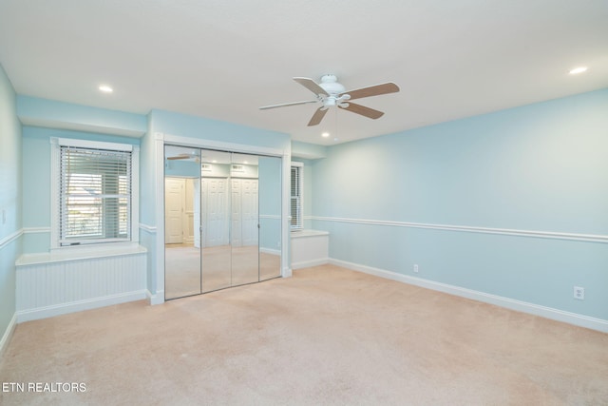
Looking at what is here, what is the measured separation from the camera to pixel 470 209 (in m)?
4.14

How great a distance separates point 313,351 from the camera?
8.78 feet

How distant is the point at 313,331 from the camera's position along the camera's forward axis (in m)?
3.07

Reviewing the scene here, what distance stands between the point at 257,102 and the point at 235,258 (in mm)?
2455

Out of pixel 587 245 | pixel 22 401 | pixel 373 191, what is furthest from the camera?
pixel 373 191

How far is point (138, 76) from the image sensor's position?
2.81 metres

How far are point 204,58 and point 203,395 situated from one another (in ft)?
8.59

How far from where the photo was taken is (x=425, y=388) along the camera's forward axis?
2.15 m

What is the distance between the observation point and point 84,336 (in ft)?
9.64

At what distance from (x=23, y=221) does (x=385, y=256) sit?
5269 millimetres

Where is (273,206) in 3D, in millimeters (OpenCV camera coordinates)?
(-537, 66, 5059)

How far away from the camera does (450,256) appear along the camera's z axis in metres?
4.36

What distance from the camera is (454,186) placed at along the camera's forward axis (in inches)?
170

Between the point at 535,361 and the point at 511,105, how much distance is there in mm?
2847

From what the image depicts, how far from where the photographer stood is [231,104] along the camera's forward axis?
11.8 ft

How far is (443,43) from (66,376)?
12.7 ft

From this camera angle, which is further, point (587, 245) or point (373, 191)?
point (373, 191)

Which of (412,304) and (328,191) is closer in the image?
(412,304)

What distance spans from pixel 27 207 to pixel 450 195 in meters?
5.74

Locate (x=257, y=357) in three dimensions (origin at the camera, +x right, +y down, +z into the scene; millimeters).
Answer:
(-405, 1362, 2561)

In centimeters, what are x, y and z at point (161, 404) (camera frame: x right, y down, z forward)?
(-97, 137, 198)

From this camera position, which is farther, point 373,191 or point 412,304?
point 373,191

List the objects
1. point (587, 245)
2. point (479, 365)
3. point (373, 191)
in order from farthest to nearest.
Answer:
point (373, 191) > point (587, 245) > point (479, 365)
